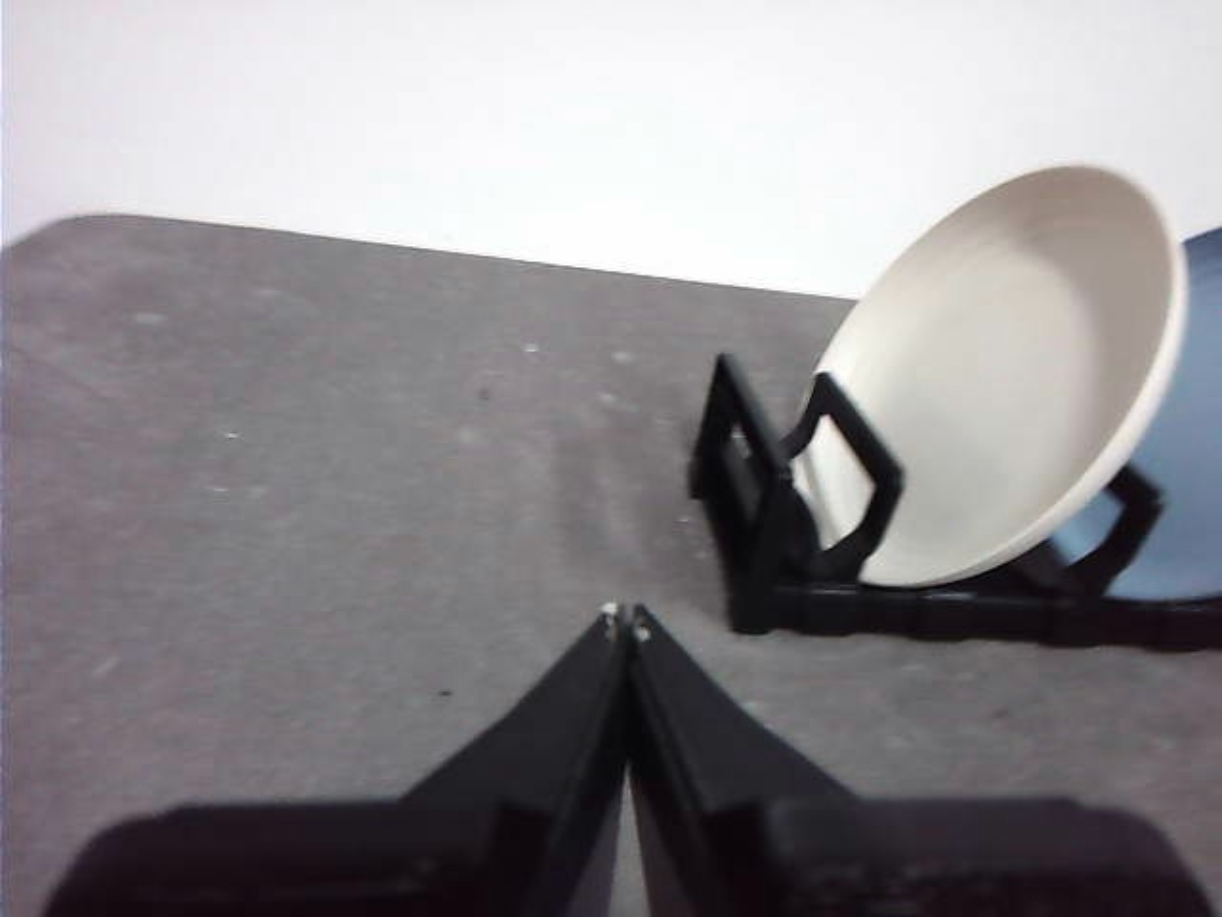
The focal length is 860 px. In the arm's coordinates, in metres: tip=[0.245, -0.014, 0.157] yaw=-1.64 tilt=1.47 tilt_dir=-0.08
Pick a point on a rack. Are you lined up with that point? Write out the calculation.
Rack: at (774, 505)
Going straight down, the gripper lands: below the image
Error right in the image ≈ 0.070 m
Error up in the image ≈ 0.199 m
Image right, in the arm's axes = (cos(yaw), sin(yaw)) = (cos(-1.64), sin(-1.64)) = (-0.069, -0.998)
Image up, in the arm's axes = (-sin(yaw), cos(yaw)) = (0.998, -0.069)
Move = error right * image right + error up * image up = 0.070 * (-0.069, -0.998) + 0.199 * (0.998, -0.069) = (0.194, -0.084) m
Goal = tip + move = (0.245, -0.014) + (0.194, -0.084) = (0.439, -0.098) m
Distance to move = sqrt(0.194^2 + (-0.084)^2) = 0.211 m
Lined up (within 0.02 m)? 0.211 >= 0.02, so no
